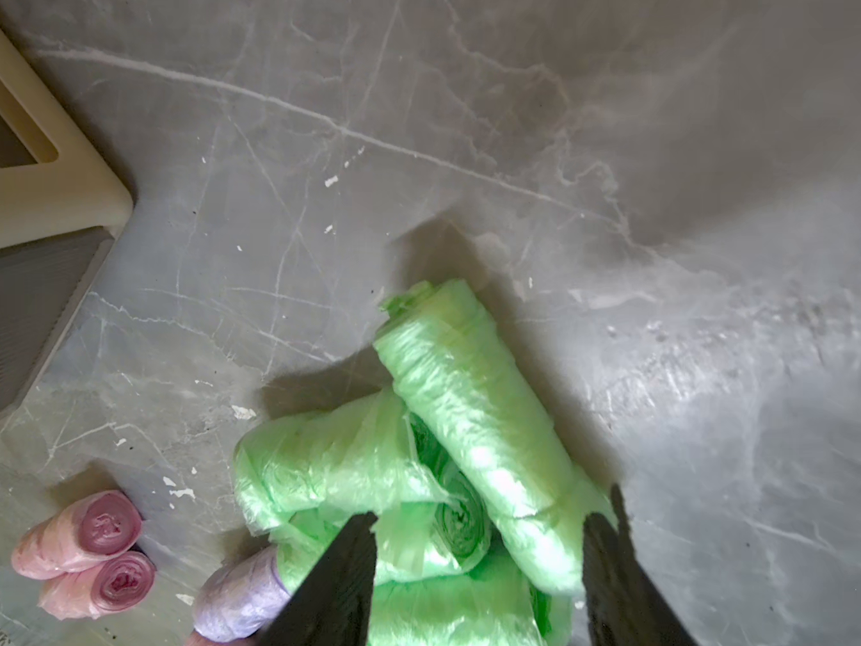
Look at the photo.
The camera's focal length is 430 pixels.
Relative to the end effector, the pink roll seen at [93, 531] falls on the left.
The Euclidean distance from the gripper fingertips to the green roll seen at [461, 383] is 0.05 meters.
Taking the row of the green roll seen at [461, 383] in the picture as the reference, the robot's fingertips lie below it.
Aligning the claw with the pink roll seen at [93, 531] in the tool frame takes 0.24 meters left and 0.17 meters down.
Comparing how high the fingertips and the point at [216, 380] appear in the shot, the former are lower.
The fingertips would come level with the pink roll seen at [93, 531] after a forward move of 0.12 meters.
